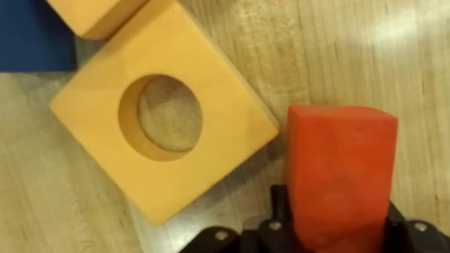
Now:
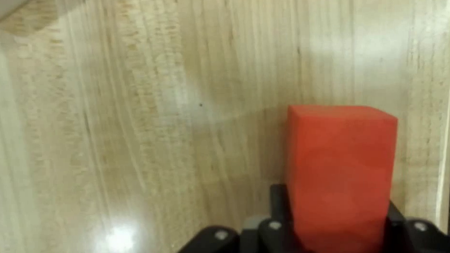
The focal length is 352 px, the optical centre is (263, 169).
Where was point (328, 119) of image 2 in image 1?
moved
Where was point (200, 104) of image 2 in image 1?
hidden
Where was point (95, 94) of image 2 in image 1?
hidden
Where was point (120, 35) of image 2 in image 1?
hidden
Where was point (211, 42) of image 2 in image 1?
hidden
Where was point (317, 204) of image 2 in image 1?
moved
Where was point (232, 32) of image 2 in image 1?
hidden
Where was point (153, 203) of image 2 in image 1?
out of view
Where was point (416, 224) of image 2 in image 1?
on the gripper
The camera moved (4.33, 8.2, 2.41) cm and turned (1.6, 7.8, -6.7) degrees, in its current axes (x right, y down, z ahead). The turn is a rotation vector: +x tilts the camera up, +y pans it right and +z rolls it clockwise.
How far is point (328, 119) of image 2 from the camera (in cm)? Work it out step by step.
In image 1: it moved, so can't triangulate
Estimated depth ≈ 13.0 cm
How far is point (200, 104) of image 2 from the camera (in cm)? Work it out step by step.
In image 1: hidden, so can't triangulate
Estimated depth ≈ 17.1 cm
